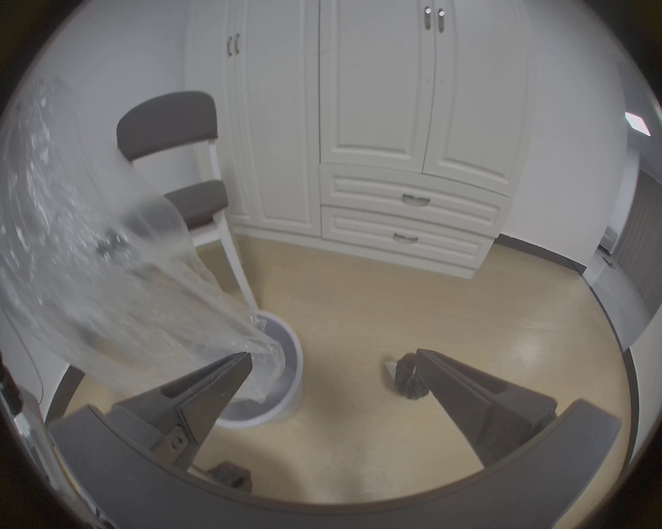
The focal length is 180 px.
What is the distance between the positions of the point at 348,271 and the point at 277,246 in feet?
1.44

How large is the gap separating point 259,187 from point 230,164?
21.1 cm

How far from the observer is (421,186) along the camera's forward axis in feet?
1.95

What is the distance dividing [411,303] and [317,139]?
2.460 feet

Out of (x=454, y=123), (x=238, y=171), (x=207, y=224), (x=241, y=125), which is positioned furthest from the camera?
(x=238, y=171)

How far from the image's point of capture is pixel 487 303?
654mm

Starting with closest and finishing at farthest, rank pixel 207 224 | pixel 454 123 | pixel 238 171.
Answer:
pixel 207 224, pixel 454 123, pixel 238 171

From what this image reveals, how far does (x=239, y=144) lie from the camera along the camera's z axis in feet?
2.30

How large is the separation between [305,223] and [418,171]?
22.01 inches

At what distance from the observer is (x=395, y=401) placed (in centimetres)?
40.3

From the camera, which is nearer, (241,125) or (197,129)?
(197,129)

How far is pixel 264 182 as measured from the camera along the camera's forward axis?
0.80 m

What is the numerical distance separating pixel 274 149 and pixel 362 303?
29.57 inches

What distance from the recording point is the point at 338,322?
0.61 meters

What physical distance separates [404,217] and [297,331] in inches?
23.94

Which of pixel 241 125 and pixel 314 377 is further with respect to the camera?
pixel 241 125

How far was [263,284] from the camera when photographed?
75.3cm

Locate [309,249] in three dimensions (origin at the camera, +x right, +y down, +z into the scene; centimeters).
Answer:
(-12.0, -8.4, 96.6)

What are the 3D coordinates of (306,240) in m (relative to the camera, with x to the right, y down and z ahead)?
(-0.133, -0.133, 0.964)

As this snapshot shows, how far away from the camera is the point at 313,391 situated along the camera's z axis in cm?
43.0

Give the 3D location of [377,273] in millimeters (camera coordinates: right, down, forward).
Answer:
(217, 37, 819)

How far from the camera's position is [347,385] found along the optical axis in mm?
444

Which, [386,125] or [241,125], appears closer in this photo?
[386,125]
